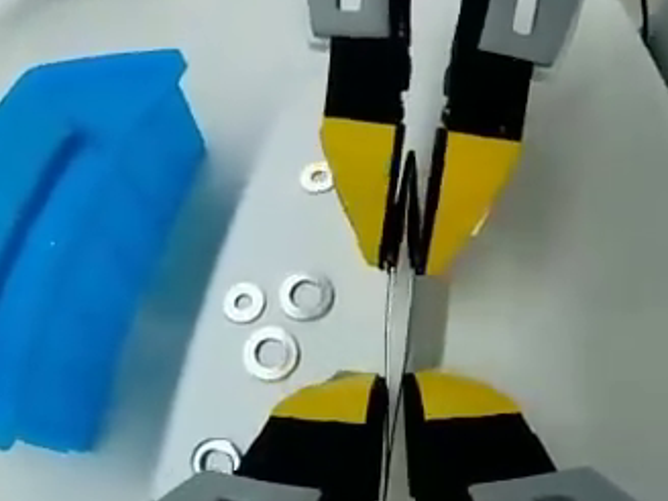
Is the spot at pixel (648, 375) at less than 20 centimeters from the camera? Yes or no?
Yes
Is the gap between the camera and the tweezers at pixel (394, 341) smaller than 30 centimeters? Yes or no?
Yes
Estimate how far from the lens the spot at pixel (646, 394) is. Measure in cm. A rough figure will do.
11 centimeters or so.
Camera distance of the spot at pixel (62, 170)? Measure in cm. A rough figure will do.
About 21 centimeters.
